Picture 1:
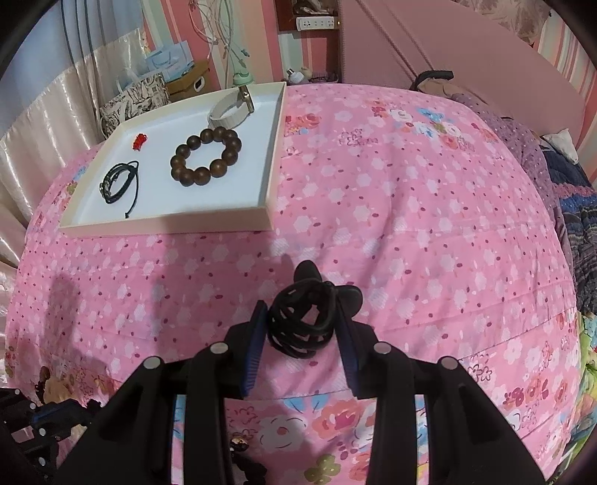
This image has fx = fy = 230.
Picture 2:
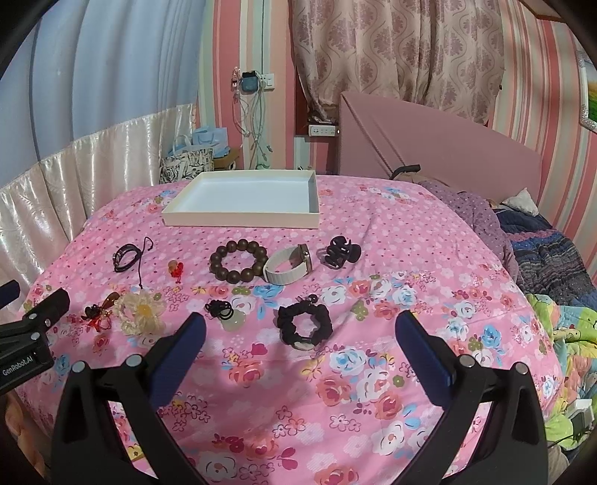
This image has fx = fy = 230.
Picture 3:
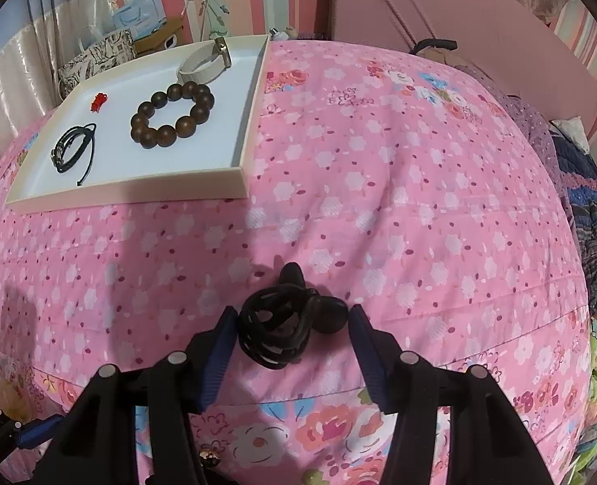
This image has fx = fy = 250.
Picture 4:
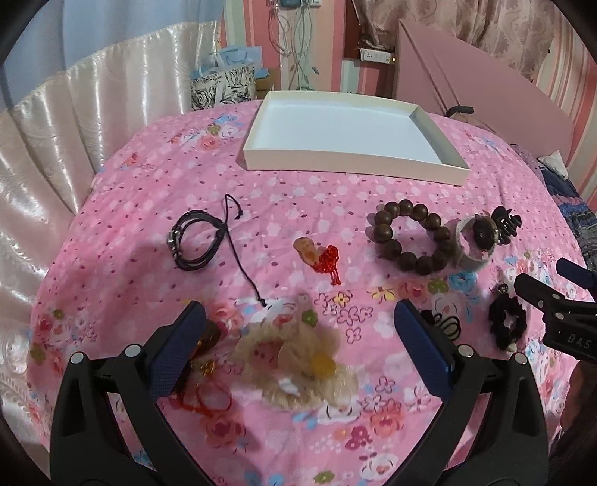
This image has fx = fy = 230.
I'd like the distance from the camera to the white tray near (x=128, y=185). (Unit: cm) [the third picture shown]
15.0 cm.

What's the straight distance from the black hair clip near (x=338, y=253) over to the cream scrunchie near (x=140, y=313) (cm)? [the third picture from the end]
29.1 cm.

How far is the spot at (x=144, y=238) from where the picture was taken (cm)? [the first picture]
20.9 cm.

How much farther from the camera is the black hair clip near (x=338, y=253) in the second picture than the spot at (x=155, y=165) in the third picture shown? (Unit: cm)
15.3 cm.

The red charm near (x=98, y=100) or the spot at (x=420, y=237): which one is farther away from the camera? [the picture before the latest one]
The red charm near (x=98, y=100).

